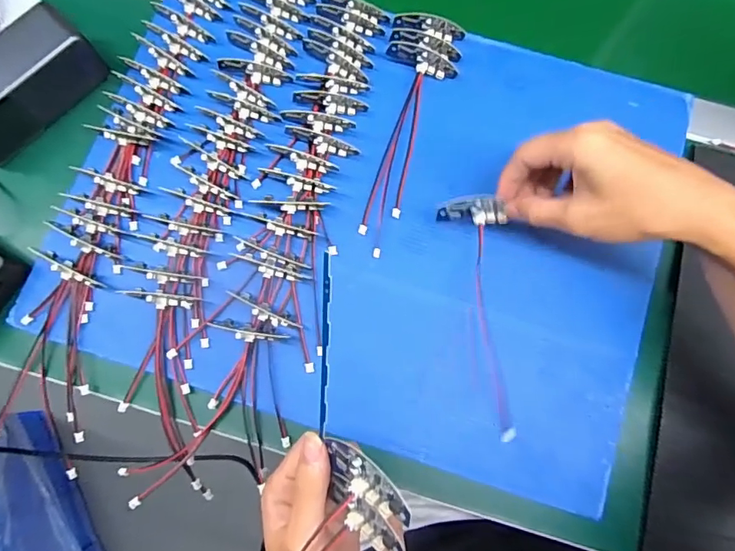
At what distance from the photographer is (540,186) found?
0.364 m

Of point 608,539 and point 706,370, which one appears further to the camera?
point 706,370

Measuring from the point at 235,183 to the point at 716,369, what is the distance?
1.417 ft

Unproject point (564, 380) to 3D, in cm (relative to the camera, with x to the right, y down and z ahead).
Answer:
(15.4, 8.2, 37.6)

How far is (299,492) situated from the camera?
10.49 inches

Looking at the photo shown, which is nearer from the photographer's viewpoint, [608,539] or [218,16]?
[608,539]

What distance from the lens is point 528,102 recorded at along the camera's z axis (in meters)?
0.420

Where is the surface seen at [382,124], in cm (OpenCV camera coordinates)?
(1.2, -12.9, 40.5)

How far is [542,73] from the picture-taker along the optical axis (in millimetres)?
423

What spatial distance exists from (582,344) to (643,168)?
155mm

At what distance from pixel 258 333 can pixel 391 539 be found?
6.74 inches

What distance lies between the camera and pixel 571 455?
362 mm

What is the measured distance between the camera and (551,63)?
425 millimetres

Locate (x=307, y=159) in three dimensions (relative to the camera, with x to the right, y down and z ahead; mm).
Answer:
(-48, -93, 376)

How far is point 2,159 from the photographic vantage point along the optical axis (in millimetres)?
389

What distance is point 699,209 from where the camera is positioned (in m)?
0.269

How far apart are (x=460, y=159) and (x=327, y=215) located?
12.6 cm

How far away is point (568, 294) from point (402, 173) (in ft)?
0.546

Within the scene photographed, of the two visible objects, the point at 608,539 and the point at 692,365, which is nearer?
the point at 608,539

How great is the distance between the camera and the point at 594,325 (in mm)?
382

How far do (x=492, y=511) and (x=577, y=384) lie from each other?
0.389ft
